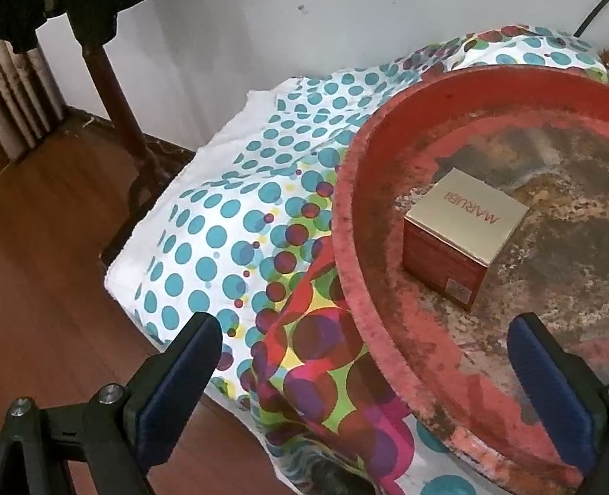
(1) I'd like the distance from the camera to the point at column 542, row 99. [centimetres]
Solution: About 25.0 cm from the camera.
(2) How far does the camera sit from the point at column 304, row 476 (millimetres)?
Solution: 306 mm from the camera.
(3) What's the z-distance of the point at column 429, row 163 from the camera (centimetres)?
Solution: Somewhere near 23.6 cm.
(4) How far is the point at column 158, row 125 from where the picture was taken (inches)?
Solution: Maybe 47.5 in.
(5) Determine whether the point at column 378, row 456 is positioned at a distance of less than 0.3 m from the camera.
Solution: Yes
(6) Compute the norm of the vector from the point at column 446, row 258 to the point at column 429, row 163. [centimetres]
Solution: About 10.7 cm apart.
